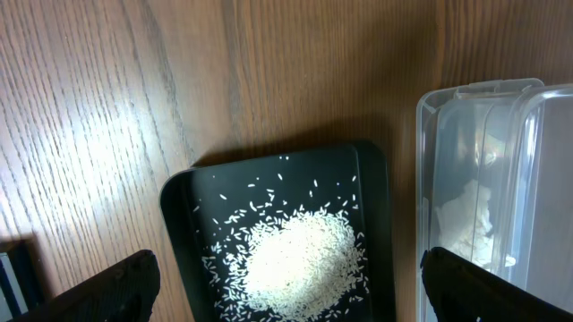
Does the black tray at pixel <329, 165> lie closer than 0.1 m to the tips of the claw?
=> No
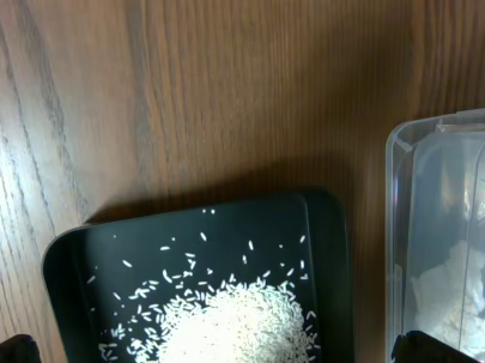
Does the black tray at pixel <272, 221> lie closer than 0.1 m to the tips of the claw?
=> No
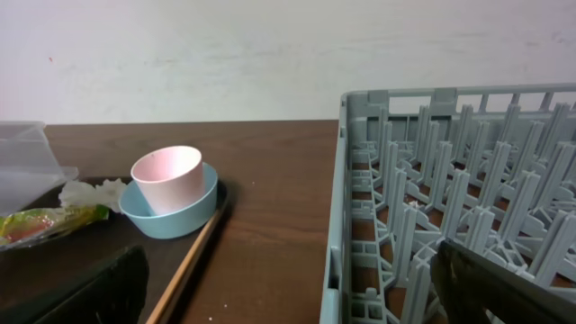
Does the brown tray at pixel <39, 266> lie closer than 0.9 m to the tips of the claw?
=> Yes
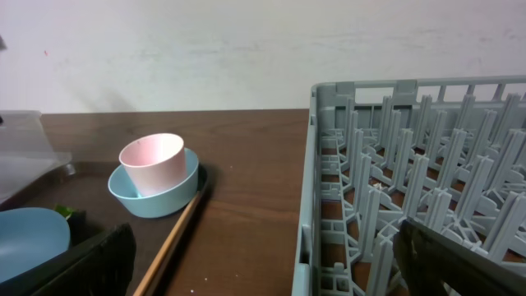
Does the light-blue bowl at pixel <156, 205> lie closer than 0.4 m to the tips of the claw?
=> Yes
